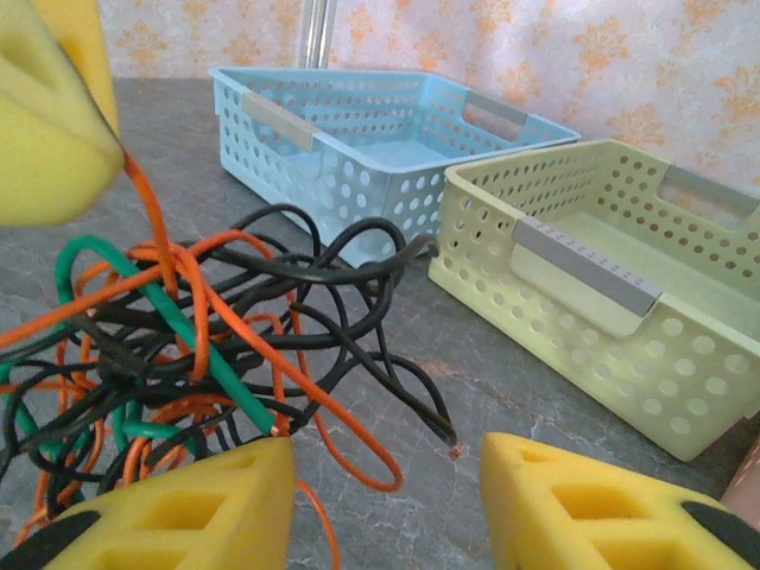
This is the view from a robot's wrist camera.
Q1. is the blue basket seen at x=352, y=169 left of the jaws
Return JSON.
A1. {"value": true}

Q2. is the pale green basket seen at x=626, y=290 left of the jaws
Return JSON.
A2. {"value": false}

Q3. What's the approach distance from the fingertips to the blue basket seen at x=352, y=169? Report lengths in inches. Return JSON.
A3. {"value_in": 8.5}

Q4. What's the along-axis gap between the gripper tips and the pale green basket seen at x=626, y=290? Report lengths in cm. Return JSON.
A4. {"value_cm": 13.1}

